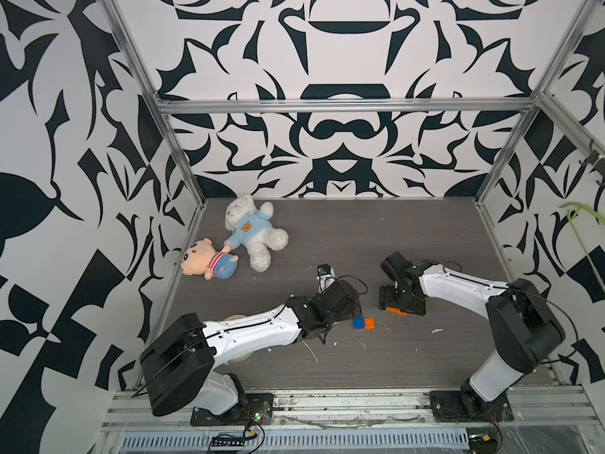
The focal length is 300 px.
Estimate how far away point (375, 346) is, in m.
0.859
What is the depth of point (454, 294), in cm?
58.4
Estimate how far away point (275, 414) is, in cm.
75.0
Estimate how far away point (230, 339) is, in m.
0.468
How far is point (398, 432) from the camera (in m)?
0.726
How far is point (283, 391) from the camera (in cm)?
78.3
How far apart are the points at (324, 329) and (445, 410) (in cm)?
41.3
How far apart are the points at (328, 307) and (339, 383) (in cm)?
30.4
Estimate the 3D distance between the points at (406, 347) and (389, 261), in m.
0.281
